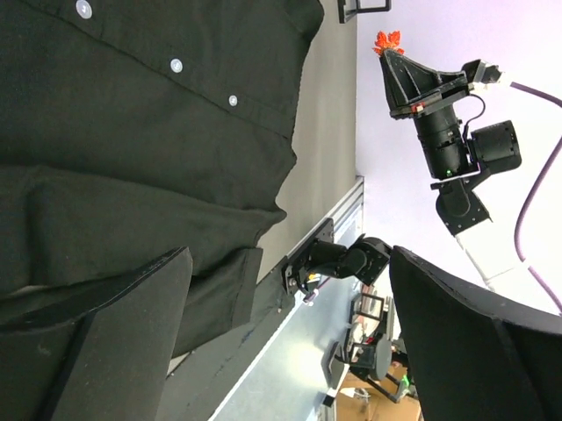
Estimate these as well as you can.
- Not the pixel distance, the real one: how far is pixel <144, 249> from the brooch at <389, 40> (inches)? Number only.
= 16.4
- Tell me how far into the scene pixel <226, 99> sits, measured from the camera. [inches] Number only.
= 15.2
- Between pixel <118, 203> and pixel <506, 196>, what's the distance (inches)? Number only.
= 29.4
